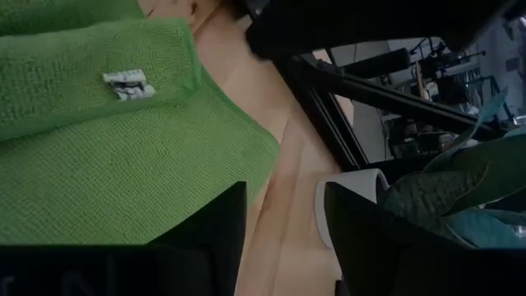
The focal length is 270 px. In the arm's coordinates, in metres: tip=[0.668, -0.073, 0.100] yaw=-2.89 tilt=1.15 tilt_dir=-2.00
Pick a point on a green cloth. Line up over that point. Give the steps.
Green cloth: at (116, 164)
Where the gripper would land: (158, 220)
Error right in the image ≈ -0.031 m
Error up in the image ≈ 0.025 m
Image right, in the arm's axes = (cos(yaw), sin(yaw)) = (cos(-2.89), sin(-2.89)) = (-0.969, -0.249)
Image up, in the arm's axes = (-sin(yaw), cos(yaw)) = (0.249, -0.969)
Move = error right × image right + error up × image up = -0.031 × (-0.969, -0.249) + 0.025 × (0.249, -0.969) = (0.036, -0.017) m
Target = tip + move = (0.668, -0.073) + (0.036, -0.017) = (0.704, -0.090) m
Length of the move = √(0.036² + (-0.017)²) = 0.040 m
Lined up already (within 0.02 m)? 0.040 ≥ 0.02, so no
